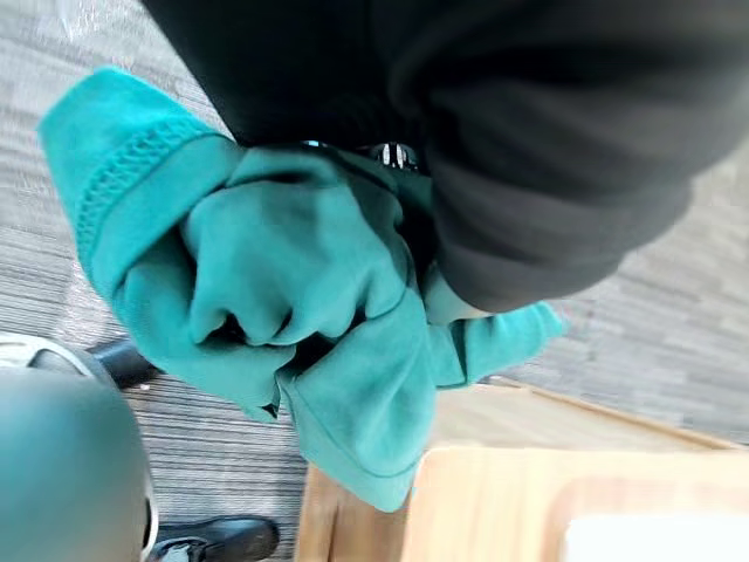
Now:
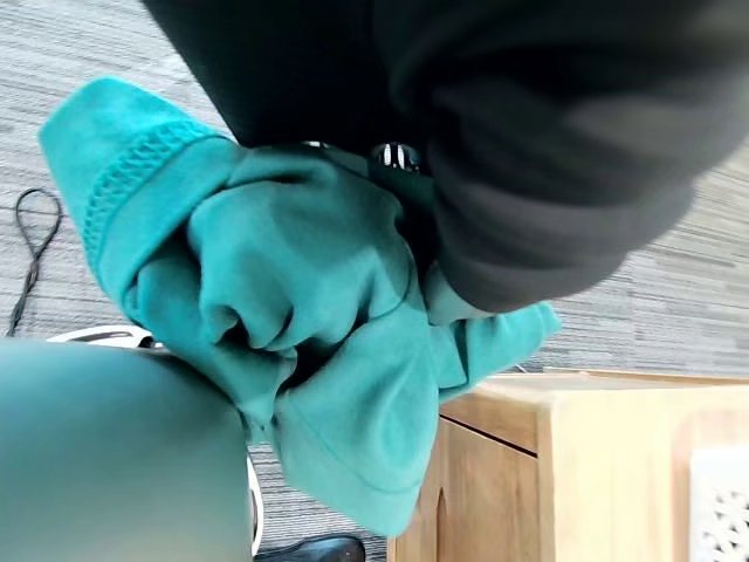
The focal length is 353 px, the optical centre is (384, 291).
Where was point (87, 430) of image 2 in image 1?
out of view
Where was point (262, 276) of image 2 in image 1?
moved
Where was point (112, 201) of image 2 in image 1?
moved
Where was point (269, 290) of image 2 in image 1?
moved
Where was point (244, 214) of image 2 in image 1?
moved
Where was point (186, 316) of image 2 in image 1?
moved
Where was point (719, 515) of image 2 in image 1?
out of view
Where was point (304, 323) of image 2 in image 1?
moved
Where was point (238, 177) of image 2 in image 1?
moved
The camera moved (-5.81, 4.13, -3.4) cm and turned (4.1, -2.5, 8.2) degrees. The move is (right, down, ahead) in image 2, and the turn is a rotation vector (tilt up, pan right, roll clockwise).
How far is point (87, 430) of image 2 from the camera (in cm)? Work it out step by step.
Same point in image 1: out of view, so can't triangulate
Depth by eye ≈ 6.9 cm
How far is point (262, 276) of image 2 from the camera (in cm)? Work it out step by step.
Same point in image 1: it moved, so can't triangulate
Depth by eye ≈ 7.3 cm
